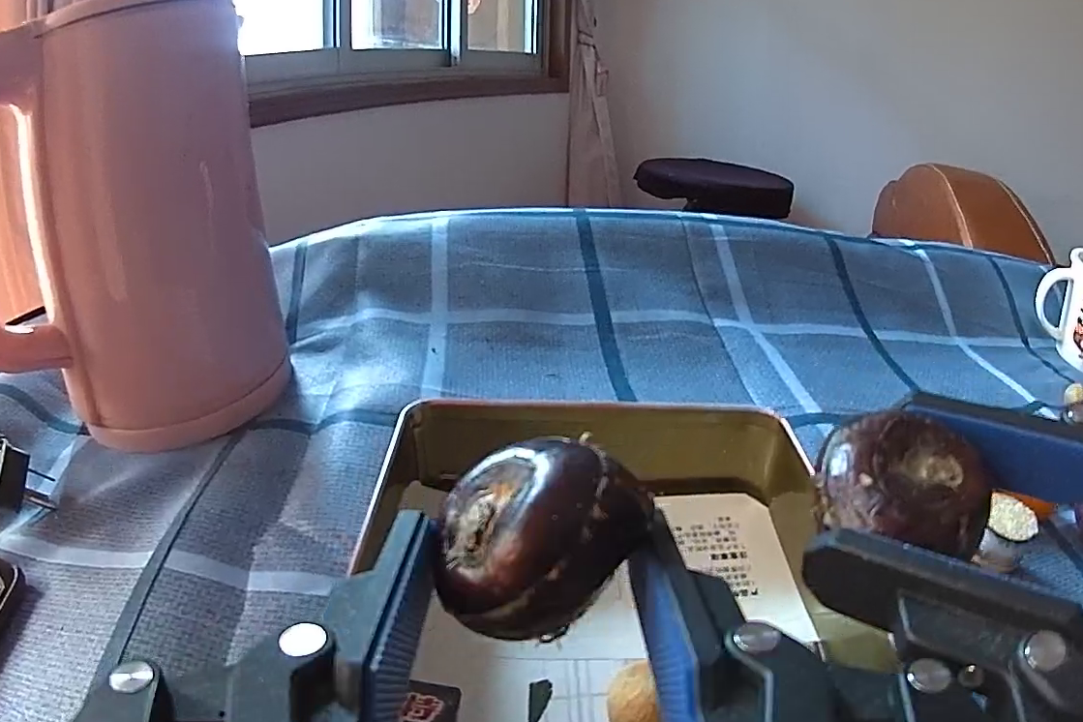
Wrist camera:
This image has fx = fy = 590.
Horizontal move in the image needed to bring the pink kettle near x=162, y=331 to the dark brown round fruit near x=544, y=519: right.
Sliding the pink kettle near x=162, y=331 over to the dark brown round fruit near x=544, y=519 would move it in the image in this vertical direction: down.
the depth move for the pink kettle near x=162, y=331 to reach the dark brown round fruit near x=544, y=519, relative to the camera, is closer
